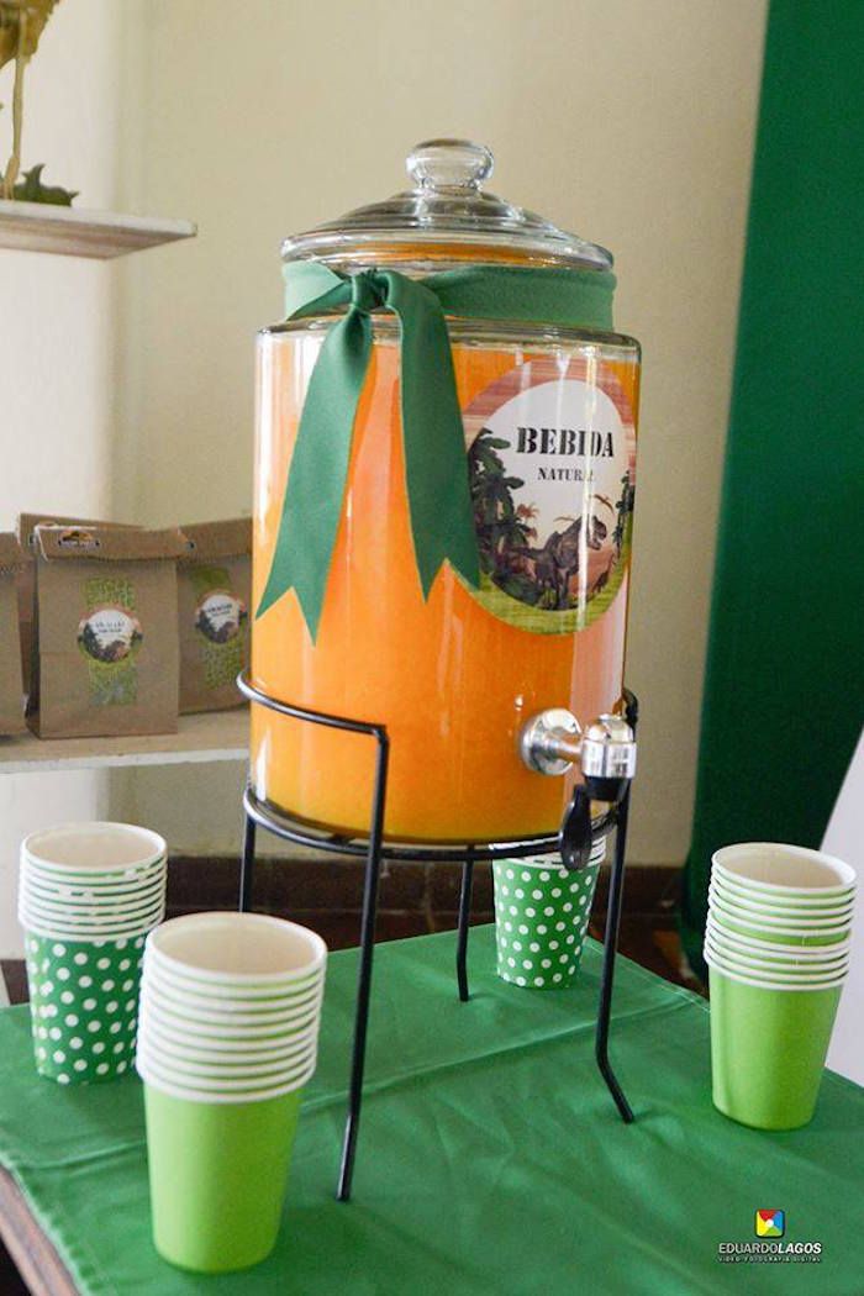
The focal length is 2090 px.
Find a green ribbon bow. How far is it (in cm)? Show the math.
Pixel: (417, 405)
Opposite edges: (262, 615), (490, 267)
Size in pixels = √((490 − 262)² + (615 − 267)²) = 416 px
Actual size ≈ 21.9 cm
Depth = focal length × actual size ÷ size in pixels = 2090 × 21.9 ÷ 416 = 110.0 cm
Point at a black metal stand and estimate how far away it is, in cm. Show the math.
Pixel: (428, 855)
Opposite edges: (238, 680), (631, 1112)
Size in pixels = √((631 − 238)² + (1112 − 680)²) = 584 px
Actual size ≈ 31.7 cm
Depth = focal length × actual size ÷ size in pixels = 2090 × 31.7 ÷ 584 = 113.4 cm
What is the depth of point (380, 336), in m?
1.10
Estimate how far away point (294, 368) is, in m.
1.14
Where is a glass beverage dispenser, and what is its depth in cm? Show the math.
Pixel: (437, 509)
Opposite edges: (416, 839), (463, 146)
Size in pixels = √((463 − 416)² + (839 − 146)²) = 695 px
Actual size ≈ 37.4 cm
Depth = focal length × actual size ÷ size in pixels = 2090 × 37.4 ÷ 695 = 112.5 cm
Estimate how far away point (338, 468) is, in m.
1.10
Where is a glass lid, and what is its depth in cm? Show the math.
Pixel: (446, 217)
Opposite edges: (288, 238), (611, 257)
Size in pixels = √((611 − 288)² + (257 − 238)²) = 324 px
Actual size ≈ 17.9 cm
Depth = focal length × actual size ÷ size in pixels = 2090 × 17.9 ÷ 324 = 115.5 cm
